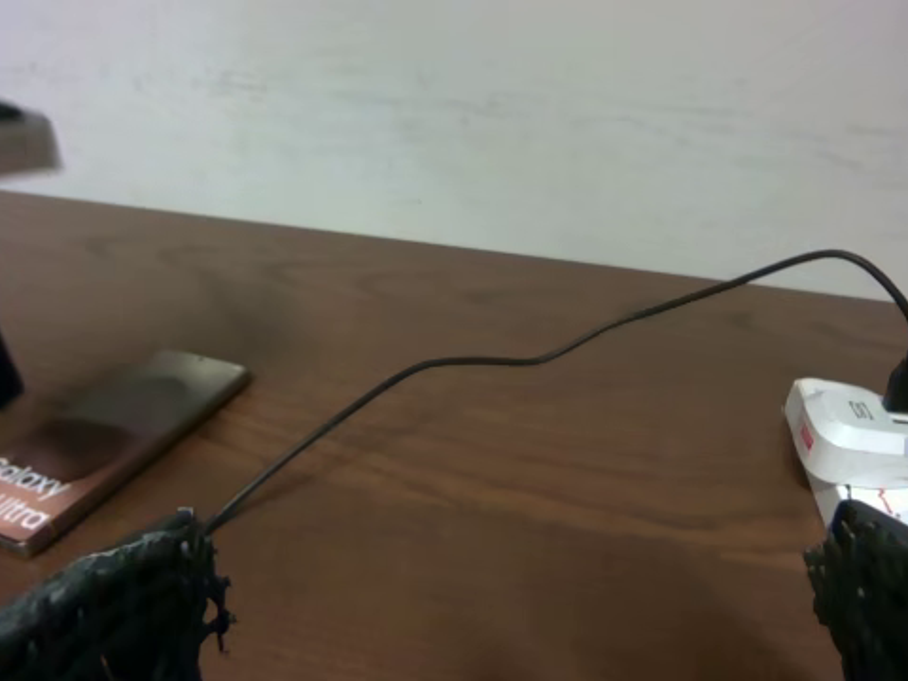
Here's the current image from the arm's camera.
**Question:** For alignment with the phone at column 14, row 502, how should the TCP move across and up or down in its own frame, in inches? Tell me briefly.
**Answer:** The gripper should go 9.8in left and 5.2in down.

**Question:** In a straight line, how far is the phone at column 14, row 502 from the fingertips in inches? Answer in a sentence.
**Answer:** The gap between the jaw tips and the phone is about 13.0in.

